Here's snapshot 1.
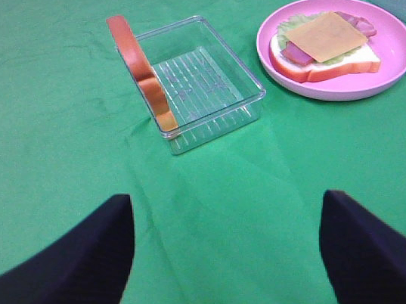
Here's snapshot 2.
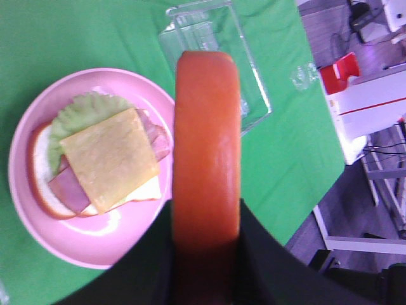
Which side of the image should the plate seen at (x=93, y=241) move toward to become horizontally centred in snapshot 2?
Right.

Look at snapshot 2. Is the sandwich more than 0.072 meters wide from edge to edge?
Yes.

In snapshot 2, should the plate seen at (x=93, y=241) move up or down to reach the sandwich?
Up.

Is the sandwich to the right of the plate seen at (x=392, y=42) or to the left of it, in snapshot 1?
Left.

